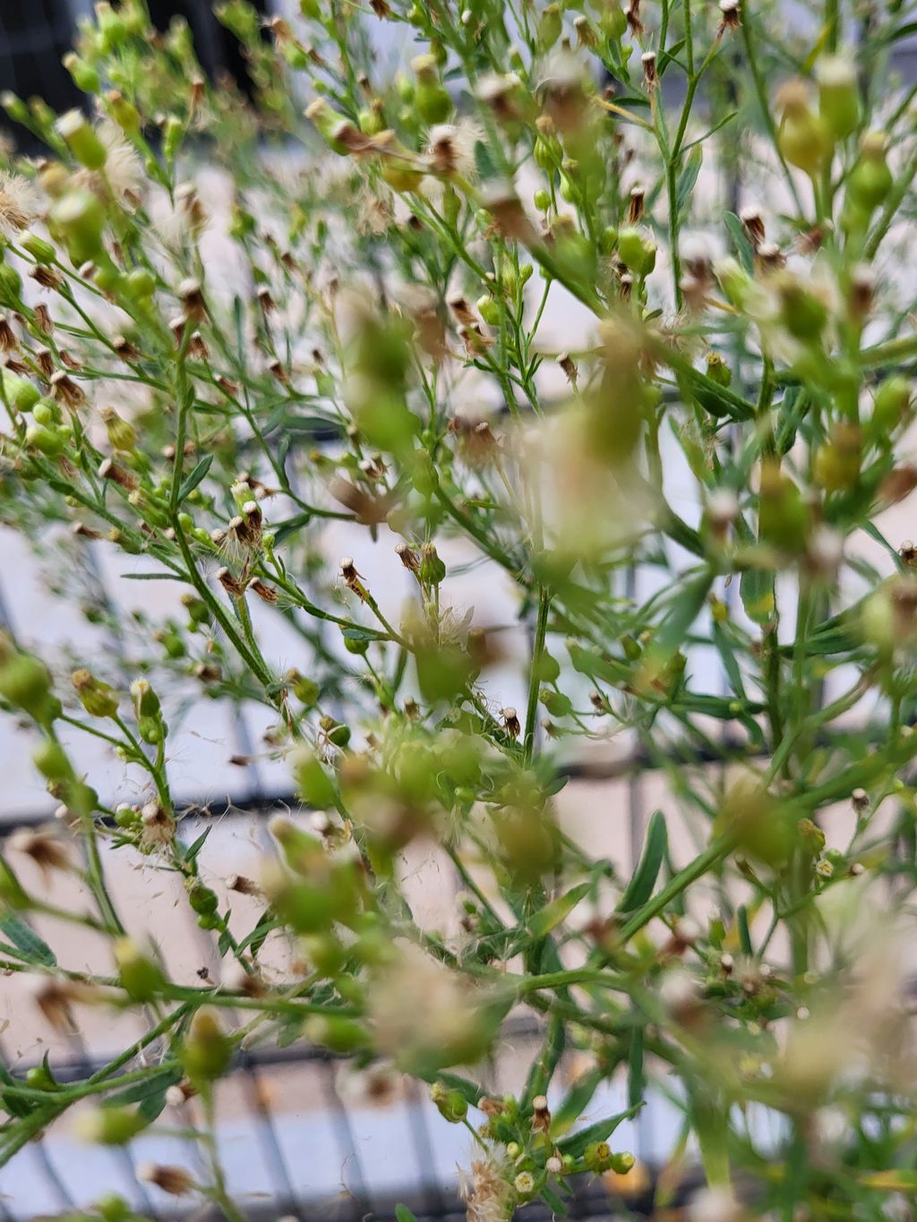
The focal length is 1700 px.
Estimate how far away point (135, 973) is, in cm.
13.6
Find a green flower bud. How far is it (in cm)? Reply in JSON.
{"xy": [802, 131], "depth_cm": 13.1}
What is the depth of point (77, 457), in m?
0.177
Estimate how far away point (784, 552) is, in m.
0.127
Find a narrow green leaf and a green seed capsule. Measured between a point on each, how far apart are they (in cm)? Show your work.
Narrow green leaf: pixel (647, 866), depth ≈ 17.3 cm
Green seed capsule: pixel (837, 96), depth ≈ 12.9 cm
Gap in the image plane ≈ 6.6 cm
Depth gap = 17.3 − 12.9 = 4.4 cm
Straight-line distance = √(gap in the image plane² + depth gap²) = √(6.6² + 4.4²) = 7.9 cm
